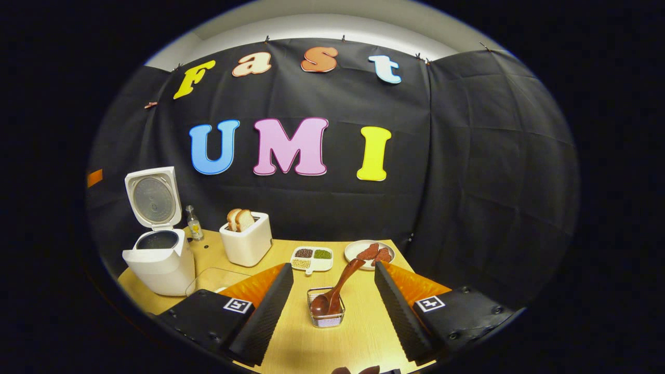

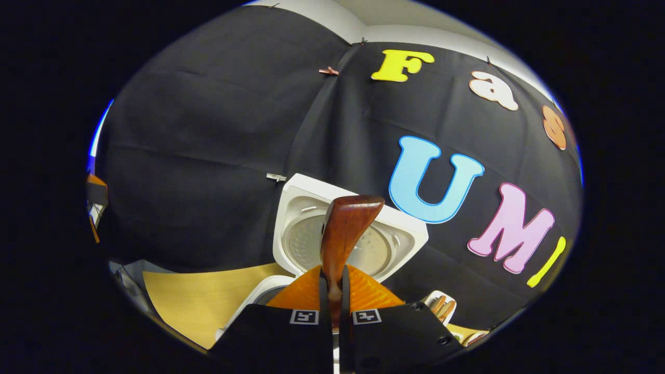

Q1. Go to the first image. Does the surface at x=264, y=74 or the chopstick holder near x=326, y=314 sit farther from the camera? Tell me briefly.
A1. My answer is the surface at x=264, y=74.

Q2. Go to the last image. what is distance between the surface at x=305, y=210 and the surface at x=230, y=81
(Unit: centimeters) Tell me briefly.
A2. About 92.2 cm, straight-line.

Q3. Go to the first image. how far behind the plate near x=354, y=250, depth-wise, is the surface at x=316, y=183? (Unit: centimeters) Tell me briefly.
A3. Depth difference is 16.6 cm.

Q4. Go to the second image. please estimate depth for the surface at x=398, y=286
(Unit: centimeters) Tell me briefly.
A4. Estimated at 57.7 cm.

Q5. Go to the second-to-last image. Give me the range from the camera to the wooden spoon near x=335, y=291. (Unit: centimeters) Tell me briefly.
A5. It's 30.1 cm away.

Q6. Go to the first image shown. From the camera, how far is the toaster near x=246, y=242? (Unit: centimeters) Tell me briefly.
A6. About 47.8 cm from the camera.

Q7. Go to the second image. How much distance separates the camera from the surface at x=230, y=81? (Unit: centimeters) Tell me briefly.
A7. About 57.1 cm from the camera.

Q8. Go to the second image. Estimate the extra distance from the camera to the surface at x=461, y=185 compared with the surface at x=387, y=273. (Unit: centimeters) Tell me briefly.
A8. That's about 20.9 cm.

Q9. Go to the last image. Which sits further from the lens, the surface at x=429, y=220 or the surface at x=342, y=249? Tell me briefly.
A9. The surface at x=429, y=220, it's more distant.

